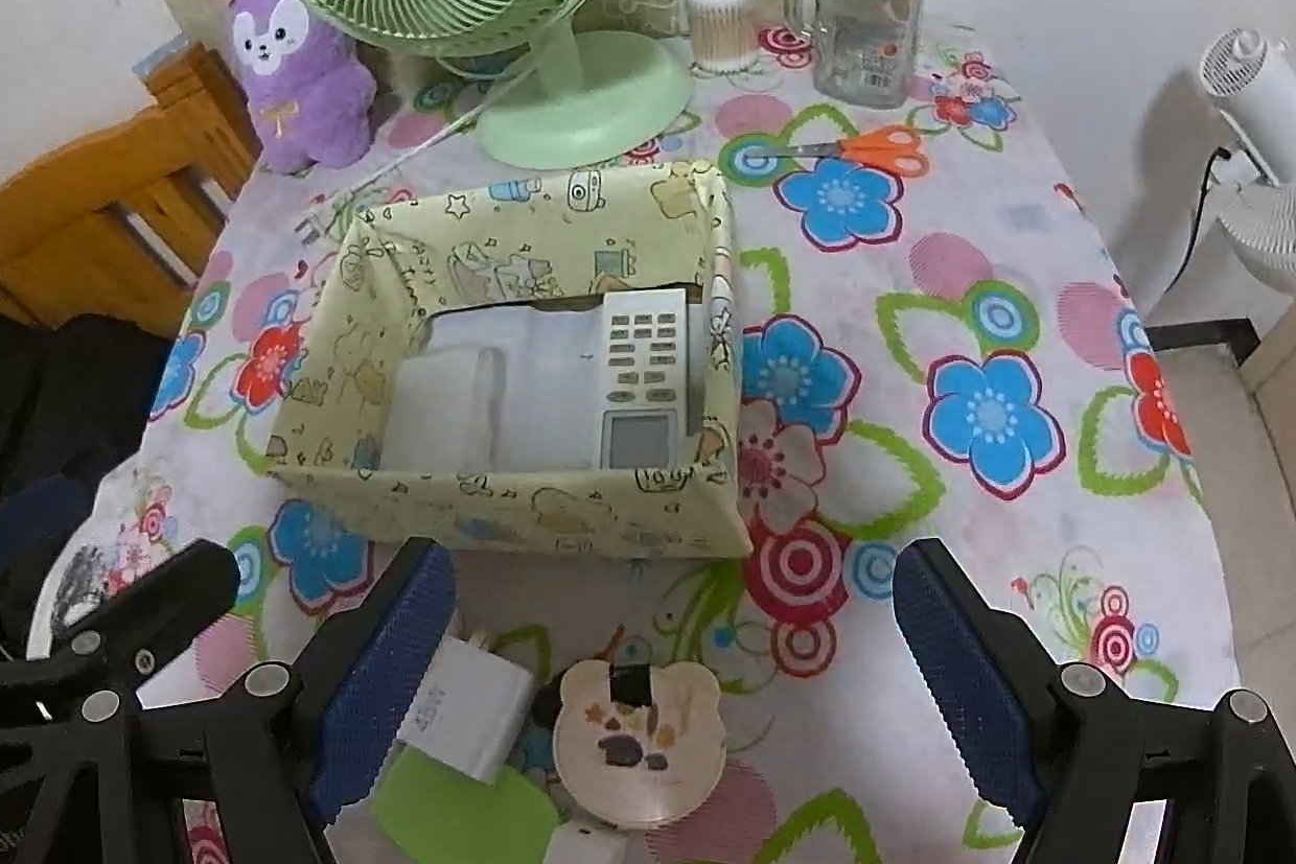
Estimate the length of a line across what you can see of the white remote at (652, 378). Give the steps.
Actual size ≈ 4.3 cm
Opposite edges: (599, 378), (687, 378)
Size in the image = 687 - 599 = 88 px
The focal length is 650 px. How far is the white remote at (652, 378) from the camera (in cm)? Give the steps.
Distance = focal length * actual size / size in the image = 650 * 4.3 / 88 = 31.8 cm
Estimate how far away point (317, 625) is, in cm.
29.4
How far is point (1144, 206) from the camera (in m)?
0.696
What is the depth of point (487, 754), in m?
0.226
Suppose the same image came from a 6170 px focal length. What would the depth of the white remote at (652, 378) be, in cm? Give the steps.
Distance = focal length * actual size / size in the image = 6170 * 4.3 / 88 = 301.5 cm
